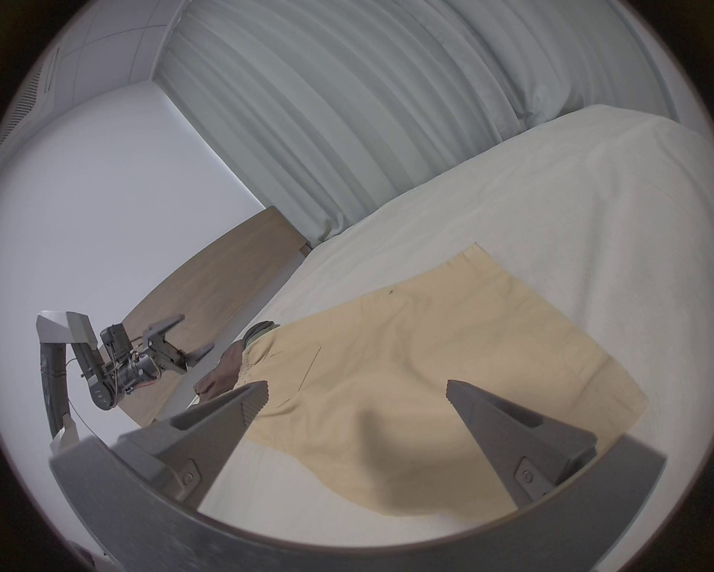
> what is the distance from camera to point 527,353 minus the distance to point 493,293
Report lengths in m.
-0.061 m
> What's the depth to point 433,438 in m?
0.103 m
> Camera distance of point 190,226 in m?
0.909 m
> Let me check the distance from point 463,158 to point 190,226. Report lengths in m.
1.552 m
